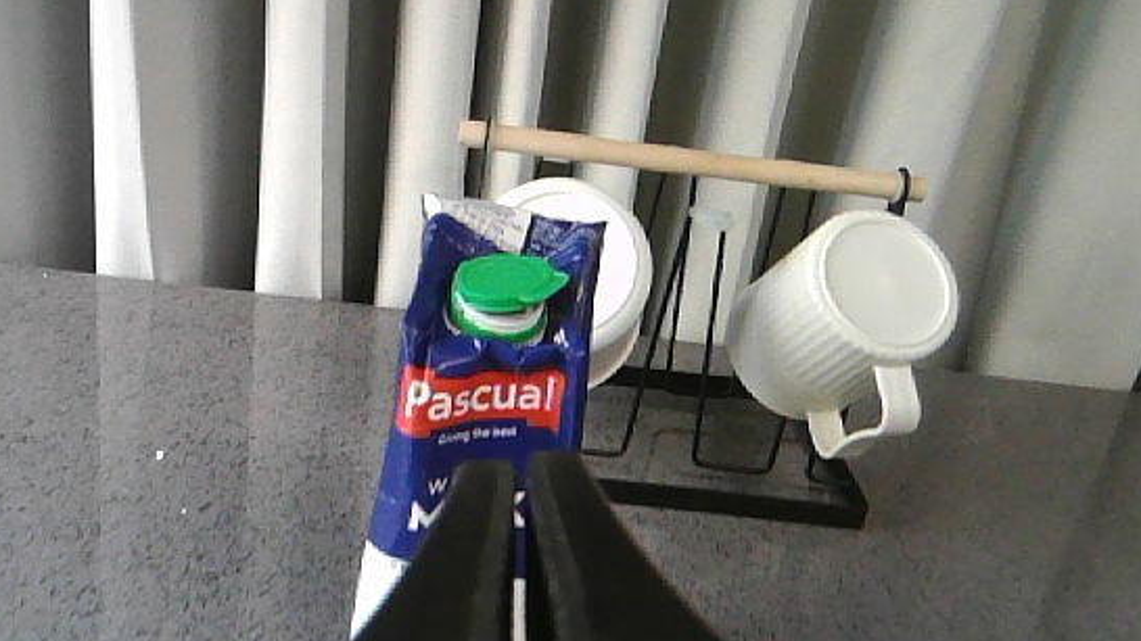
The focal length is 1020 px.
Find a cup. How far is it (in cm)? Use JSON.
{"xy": [832, 326], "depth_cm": 46.1}
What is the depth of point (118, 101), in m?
0.651
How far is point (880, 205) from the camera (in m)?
0.639
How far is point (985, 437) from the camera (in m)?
0.668
